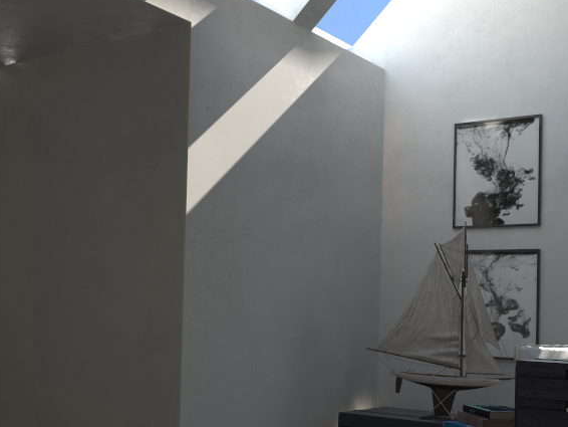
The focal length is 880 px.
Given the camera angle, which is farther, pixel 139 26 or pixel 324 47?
pixel 324 47

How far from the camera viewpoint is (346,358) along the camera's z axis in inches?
189

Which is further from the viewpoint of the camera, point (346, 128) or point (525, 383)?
point (346, 128)

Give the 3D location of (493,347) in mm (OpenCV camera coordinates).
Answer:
(1102, 716, 4767)

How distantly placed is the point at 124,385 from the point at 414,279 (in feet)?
6.42

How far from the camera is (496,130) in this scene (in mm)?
4903

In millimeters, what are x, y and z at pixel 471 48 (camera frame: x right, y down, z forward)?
(1027, -895, 5046)

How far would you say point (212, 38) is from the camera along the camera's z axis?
12.9ft

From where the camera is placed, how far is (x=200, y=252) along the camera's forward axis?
12.4 ft

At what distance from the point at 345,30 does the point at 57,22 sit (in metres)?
10.4

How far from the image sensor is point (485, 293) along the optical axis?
15.8ft

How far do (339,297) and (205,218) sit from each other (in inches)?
48.2

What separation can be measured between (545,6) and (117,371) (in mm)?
2939

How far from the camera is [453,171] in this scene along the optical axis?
5.02m

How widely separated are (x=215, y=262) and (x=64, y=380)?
93 cm

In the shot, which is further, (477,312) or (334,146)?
(334,146)

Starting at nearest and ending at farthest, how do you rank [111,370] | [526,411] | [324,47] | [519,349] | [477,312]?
[526,411]
[519,349]
[111,370]
[477,312]
[324,47]

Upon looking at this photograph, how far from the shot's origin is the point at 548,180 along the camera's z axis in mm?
4728

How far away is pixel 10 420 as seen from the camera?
419 cm

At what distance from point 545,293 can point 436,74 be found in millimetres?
1373

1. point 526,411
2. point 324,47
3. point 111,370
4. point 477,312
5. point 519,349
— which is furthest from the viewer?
point 324,47

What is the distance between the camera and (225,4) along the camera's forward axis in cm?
402

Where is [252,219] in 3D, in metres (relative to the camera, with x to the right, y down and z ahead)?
(-0.15, 0.03, 4.12)
